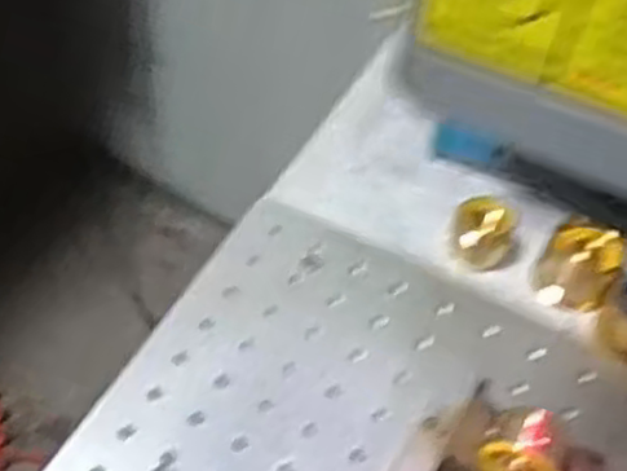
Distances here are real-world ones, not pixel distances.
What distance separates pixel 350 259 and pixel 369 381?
0.254 ft

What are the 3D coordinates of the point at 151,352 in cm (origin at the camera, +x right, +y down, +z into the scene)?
(-8.3, 6.0, 46.7)

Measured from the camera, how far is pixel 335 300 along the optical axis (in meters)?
0.503

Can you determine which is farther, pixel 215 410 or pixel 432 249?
pixel 432 249

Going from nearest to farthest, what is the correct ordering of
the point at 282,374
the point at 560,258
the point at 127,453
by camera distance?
the point at 127,453, the point at 282,374, the point at 560,258

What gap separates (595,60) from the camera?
0.183 meters

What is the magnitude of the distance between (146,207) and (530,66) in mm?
1222

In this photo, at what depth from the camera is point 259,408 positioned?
17.98 inches

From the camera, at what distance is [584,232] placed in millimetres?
516

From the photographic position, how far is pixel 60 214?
1.276m

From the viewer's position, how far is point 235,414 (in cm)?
45.2

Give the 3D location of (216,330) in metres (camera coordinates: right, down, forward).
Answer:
(-0.051, 0.050, 0.481)

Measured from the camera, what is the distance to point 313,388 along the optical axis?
0.469m

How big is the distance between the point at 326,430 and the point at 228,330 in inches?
2.83

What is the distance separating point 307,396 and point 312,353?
0.025 metres

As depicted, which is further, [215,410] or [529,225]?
[529,225]

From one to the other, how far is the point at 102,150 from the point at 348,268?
0.852 metres

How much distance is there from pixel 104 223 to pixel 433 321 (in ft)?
2.989

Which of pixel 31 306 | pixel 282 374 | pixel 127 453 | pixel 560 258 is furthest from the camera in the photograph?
pixel 31 306

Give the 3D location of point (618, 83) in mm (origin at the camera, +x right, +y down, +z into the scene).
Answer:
(55, -28, 184)

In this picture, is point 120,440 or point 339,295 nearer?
point 120,440

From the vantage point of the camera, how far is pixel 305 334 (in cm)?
48.9

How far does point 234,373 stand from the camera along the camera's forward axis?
0.467 meters
